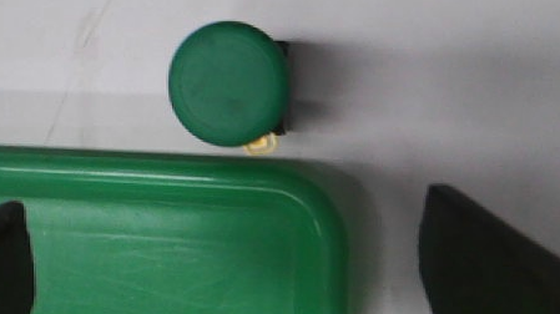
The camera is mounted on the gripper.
- the green button near (230, 86) est. width: 4 centimetres
- the green button near (230, 86) camera distance: 19 centimetres
- the green tray near (137, 262) range from camera: 27 centimetres
- the green tray near (137, 262) distance from the green button near (230, 86): 12 centimetres
